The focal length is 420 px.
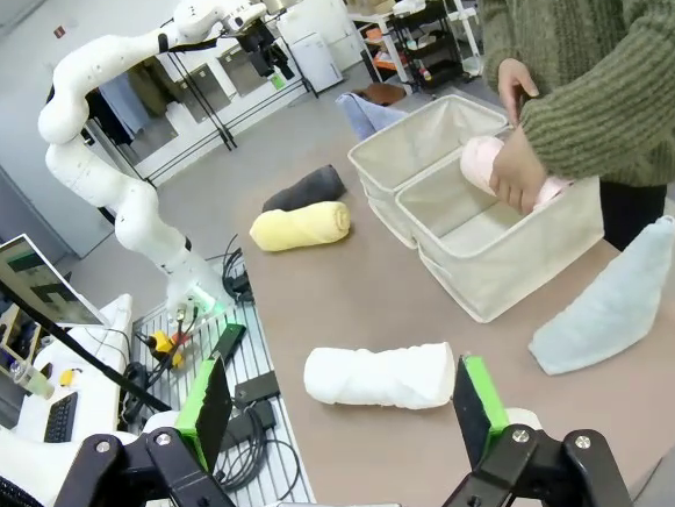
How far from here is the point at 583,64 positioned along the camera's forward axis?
52.6 cm

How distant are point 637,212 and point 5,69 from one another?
189.61 inches

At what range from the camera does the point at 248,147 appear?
4008 mm

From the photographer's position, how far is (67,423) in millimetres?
972

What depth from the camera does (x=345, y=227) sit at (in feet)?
2.888

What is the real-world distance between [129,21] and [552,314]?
4.268 m

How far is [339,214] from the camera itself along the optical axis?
34.26 inches

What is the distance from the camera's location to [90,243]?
4.209m

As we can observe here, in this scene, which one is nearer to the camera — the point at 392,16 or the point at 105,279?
the point at 392,16

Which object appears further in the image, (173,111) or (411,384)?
(173,111)

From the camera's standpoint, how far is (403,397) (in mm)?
527

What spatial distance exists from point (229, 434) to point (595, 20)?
39.99 inches

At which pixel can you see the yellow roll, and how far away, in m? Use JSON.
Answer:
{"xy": [299, 227], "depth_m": 0.901}

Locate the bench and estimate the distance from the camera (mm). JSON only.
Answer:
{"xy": [343, 300], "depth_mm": 784}

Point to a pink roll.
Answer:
[485,161]

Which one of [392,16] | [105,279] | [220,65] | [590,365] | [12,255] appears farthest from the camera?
[220,65]

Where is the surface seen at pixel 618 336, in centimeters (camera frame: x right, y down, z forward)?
(36.2, 10.7, 45.1)

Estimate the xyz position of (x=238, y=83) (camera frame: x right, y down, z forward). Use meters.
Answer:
(-1.032, -1.785, 4.090)

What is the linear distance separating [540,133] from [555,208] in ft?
0.386

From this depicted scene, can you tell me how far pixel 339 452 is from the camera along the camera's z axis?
0.567 m
